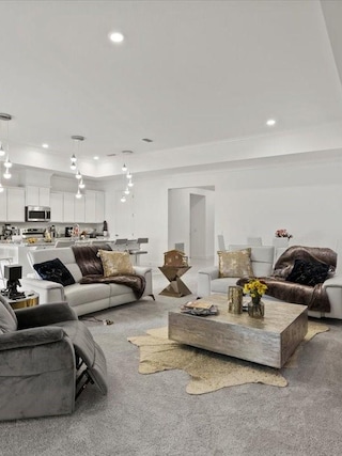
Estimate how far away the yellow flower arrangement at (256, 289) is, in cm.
318.4
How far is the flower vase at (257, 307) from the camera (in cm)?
317.2
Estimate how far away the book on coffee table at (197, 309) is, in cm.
330.9
